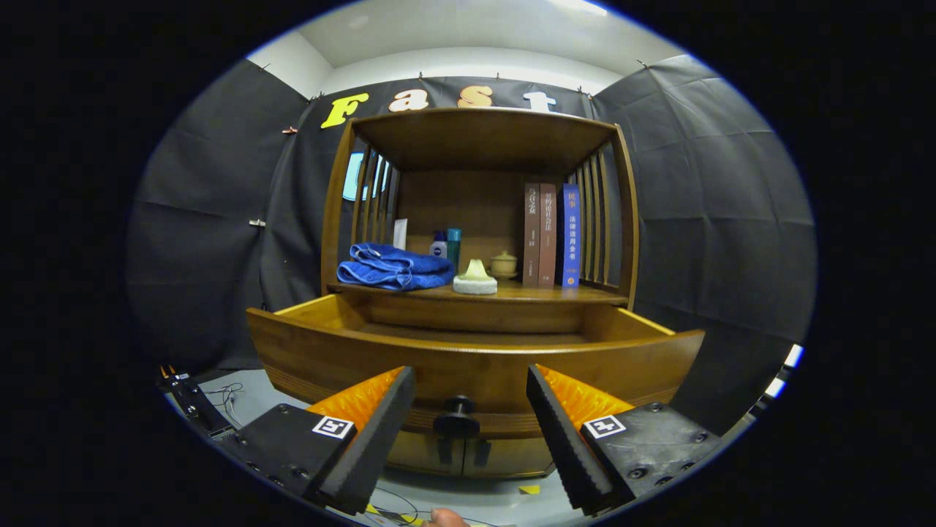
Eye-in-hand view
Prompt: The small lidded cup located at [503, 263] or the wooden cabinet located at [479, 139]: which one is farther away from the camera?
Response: The small lidded cup.

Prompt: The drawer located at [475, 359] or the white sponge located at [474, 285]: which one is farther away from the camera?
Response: The white sponge.

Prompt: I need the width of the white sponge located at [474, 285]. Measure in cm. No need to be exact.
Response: Roughly 6 cm.

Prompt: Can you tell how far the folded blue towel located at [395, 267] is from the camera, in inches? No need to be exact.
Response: Roughly 16 in.

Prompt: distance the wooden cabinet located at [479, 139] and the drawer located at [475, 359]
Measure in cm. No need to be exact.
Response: Roughly 52 cm.

